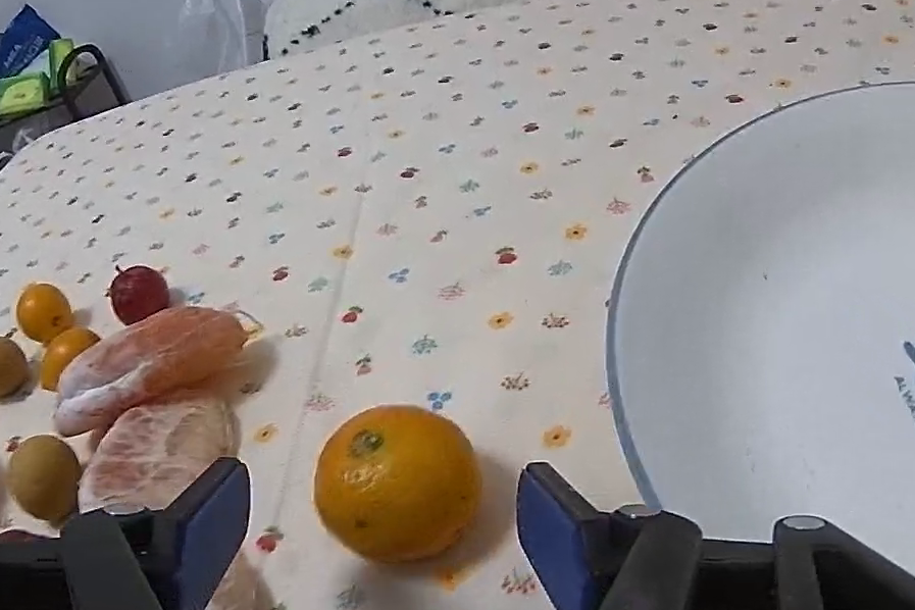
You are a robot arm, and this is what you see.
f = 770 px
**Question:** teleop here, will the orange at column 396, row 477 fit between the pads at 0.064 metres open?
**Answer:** yes

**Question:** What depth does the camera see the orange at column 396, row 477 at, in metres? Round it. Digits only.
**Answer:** 0.17

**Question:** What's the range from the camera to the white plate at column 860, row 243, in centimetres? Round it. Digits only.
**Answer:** 20

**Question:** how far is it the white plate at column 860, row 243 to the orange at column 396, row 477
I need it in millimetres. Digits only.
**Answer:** 153

